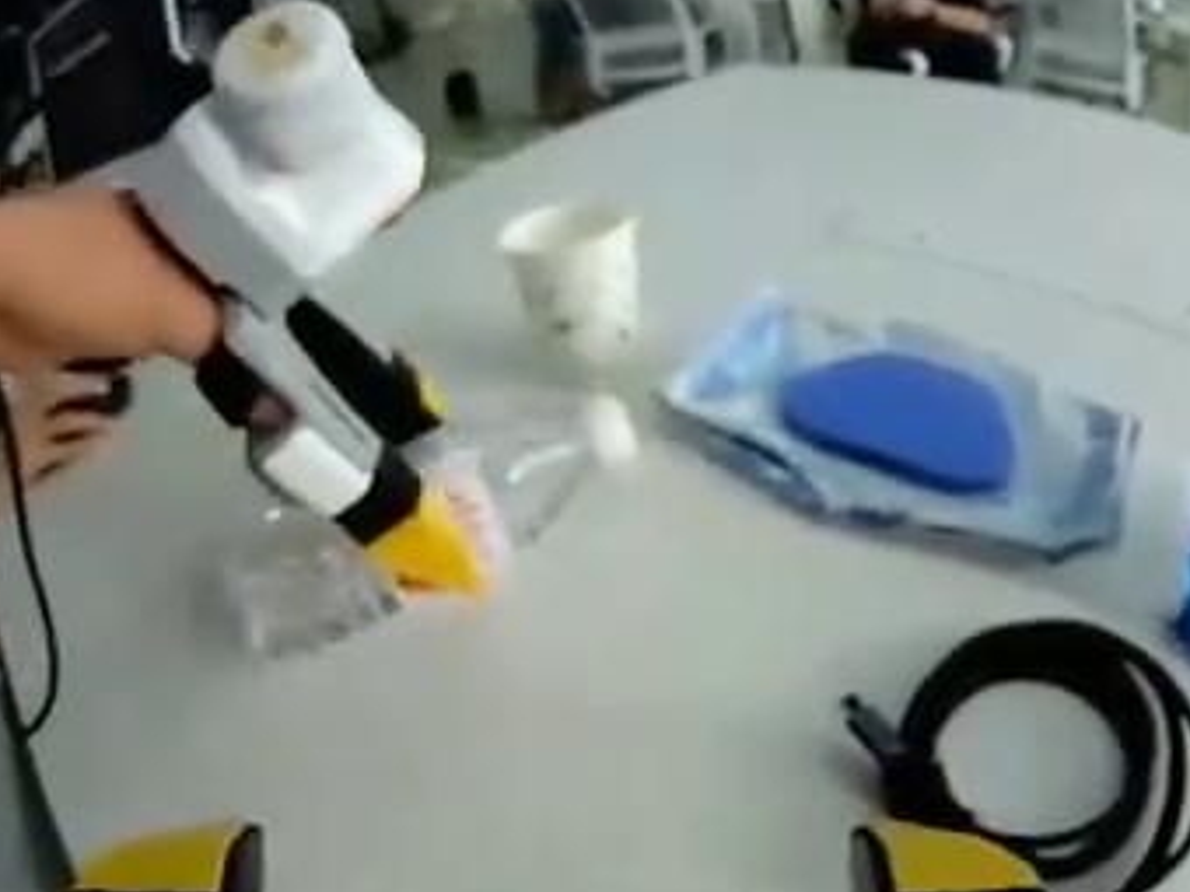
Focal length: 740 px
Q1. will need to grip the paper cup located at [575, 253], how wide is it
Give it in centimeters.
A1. roughly 6.0 centimeters

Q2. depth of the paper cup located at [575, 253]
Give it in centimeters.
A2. Roughly 33.8 centimeters from the viewpoint.

